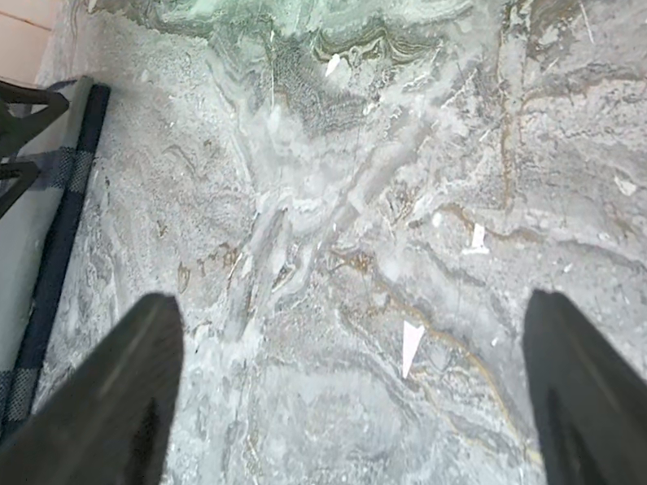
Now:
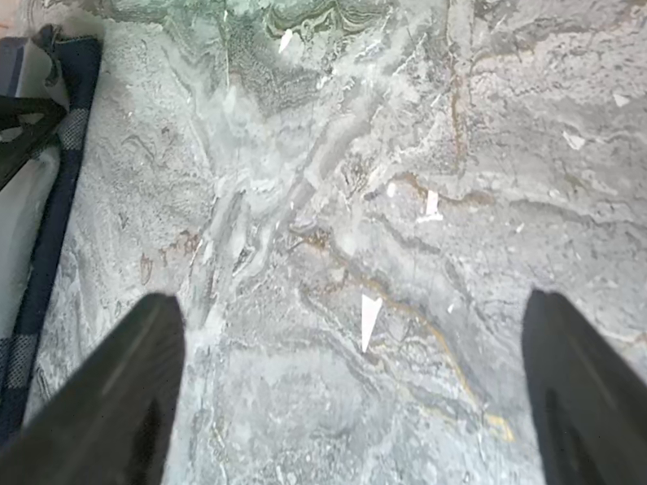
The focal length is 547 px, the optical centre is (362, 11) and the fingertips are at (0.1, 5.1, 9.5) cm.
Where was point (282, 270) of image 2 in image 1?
[323, 290]
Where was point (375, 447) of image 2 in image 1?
[413, 473]
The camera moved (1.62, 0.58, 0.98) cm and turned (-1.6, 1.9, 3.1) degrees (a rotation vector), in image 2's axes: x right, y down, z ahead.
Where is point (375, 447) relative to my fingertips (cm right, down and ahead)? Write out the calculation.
In image 1: (413, 473)
Lens distortion: small
Corrected for the turn = (413, 473) rotated by (1.6, -1.9, -3.1) degrees = (418, 443)
Parallax in x = 418 - 375 = 43 px
Pixels from centre = 418 - 362 = 56 px
Depth = (focal length · move right - pixels from centre · move ahead) / parallax = (547 · 1.62 - 56 · 0.98) / 43 = (886.14 - 54.88) / 43 = 831.26 / 43 = 19.3 cm
Right of the camera ≈ 0.5 cm
Down from the camera ≈ 14.4 cm
From the fingertips = (right, down, depth) - fingertips = (0.5, 14.4, 19.3) - (0.1, 5.1, 9.5) = (0.4, 9.3, 9.8) cm
Is that point where the fingertips would close? no
